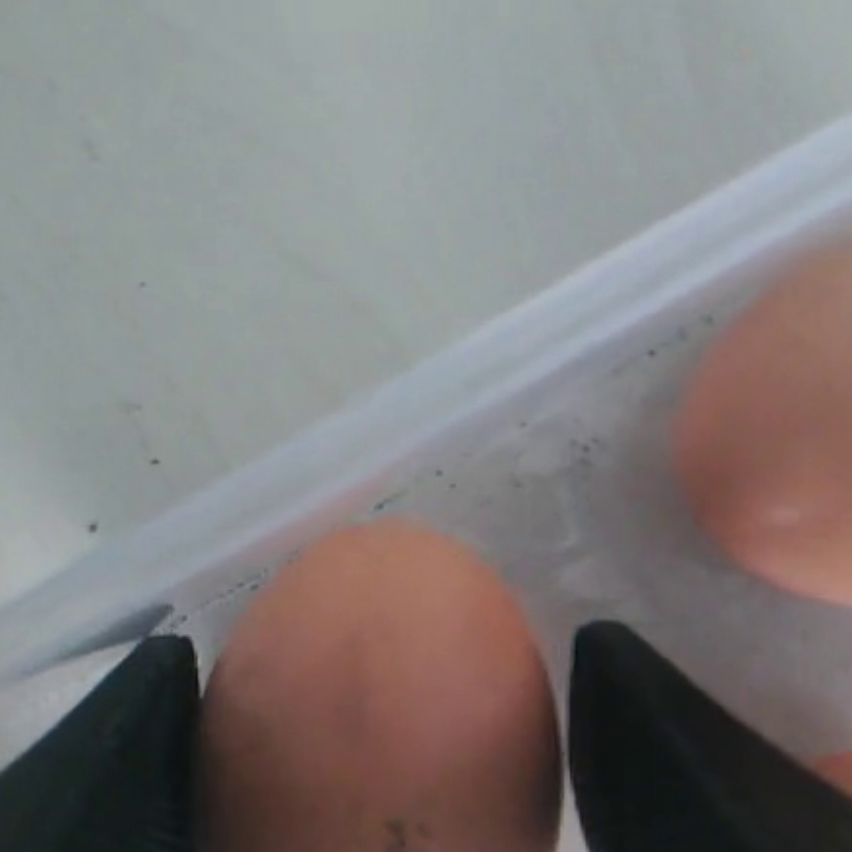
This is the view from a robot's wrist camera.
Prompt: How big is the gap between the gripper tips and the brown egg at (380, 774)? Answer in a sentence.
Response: Distance from the claw tips to the brown egg at (380, 774) is estimated at 0.025 meters.

